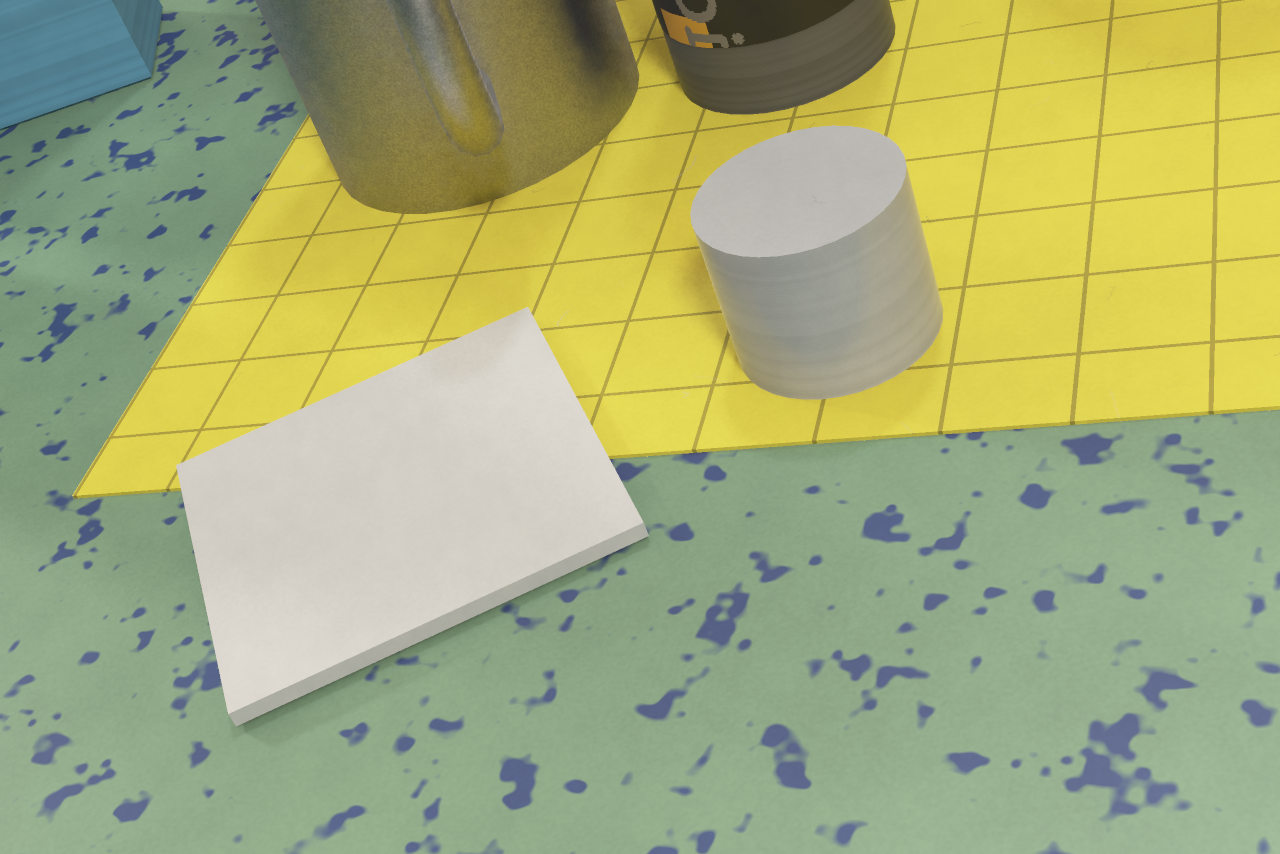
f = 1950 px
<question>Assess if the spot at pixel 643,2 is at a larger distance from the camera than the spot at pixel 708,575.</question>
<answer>Yes</answer>
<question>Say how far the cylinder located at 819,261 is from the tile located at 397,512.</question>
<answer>approx 79 millimeters</answer>
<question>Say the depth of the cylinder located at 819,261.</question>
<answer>About 288 millimeters from the camera.</answer>
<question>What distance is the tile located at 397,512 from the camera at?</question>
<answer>About 310 millimeters.</answer>
